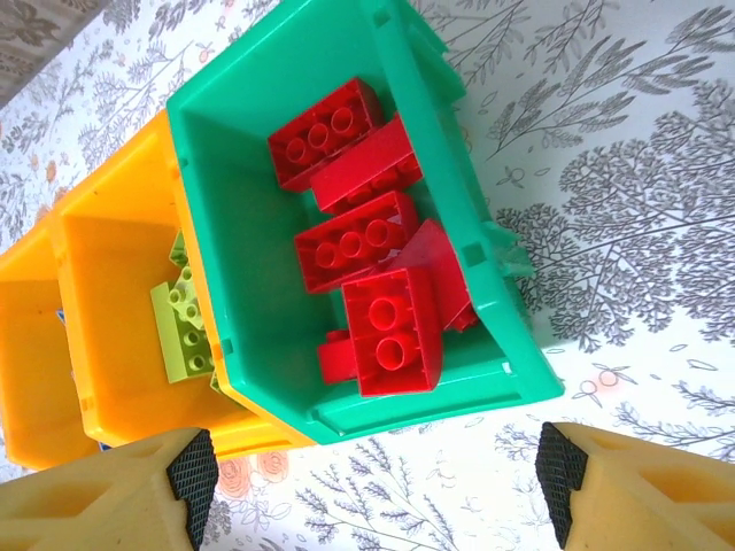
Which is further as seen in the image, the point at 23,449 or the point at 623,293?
the point at 23,449

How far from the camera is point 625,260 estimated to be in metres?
0.18

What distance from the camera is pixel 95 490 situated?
0.228ft

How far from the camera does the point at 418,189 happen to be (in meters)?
0.22

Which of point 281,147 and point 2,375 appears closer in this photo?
point 281,147

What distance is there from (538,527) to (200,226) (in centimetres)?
20.4

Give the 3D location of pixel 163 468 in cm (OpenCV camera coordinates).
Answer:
(-3.4, 3.2, 7.3)

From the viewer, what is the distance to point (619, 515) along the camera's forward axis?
65 millimetres

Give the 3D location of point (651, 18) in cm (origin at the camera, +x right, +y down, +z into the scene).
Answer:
(11.3, -10.3, 17.8)

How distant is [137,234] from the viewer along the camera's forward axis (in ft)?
0.98

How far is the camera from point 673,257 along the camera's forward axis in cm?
17.5

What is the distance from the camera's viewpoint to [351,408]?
200mm

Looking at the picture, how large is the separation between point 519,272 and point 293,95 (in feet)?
0.44

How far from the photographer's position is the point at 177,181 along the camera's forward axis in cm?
21.1

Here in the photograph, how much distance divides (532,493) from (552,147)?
6.15 inches

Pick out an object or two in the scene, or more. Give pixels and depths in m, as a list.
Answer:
- green bin (218, 241): 0.197 m

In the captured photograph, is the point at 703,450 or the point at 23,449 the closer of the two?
the point at 703,450

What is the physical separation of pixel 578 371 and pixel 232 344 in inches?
5.83
